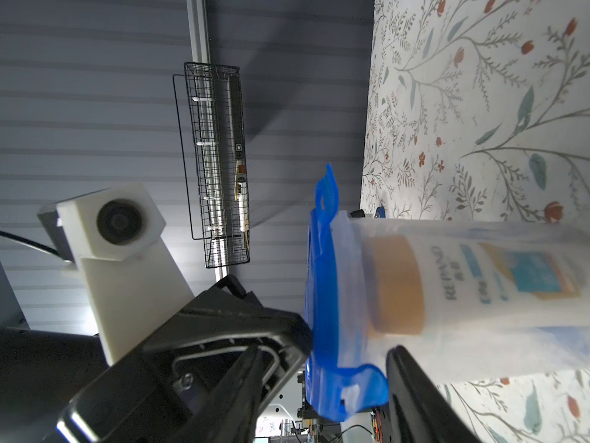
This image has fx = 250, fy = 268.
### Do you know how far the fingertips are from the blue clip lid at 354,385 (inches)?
0.5 in

